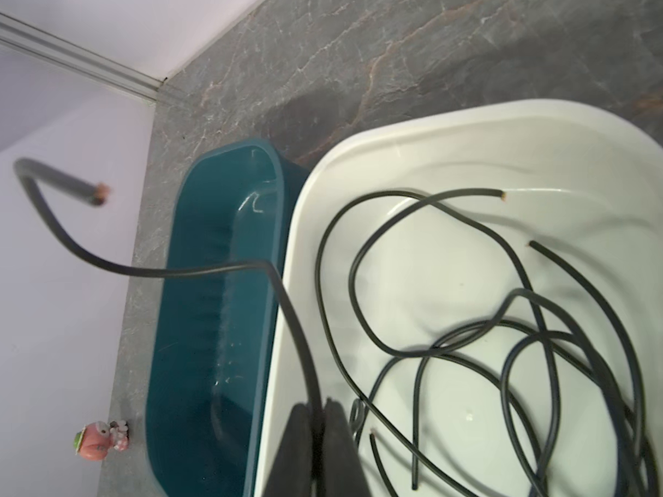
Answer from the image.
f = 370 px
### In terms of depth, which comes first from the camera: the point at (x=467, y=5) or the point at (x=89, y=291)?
the point at (x=467, y=5)

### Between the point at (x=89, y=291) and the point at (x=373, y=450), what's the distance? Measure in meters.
~0.576 meters

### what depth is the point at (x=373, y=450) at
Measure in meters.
~0.225 meters

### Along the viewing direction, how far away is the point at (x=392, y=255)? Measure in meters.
~0.230 meters

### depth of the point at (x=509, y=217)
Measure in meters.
~0.183 meters

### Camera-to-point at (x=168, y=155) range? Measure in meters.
~0.536 meters

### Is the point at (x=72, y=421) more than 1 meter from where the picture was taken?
nope

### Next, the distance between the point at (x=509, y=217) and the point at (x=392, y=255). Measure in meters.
~0.070 meters

